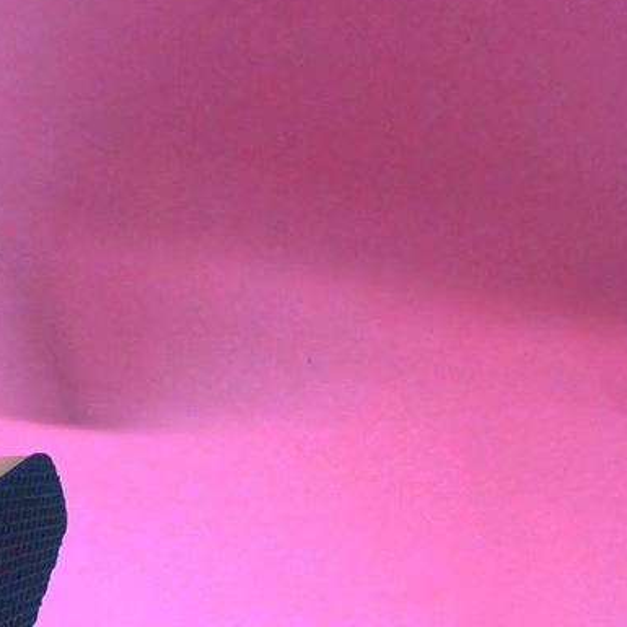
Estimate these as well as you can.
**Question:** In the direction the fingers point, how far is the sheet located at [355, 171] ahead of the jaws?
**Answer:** approximately 1.7 cm

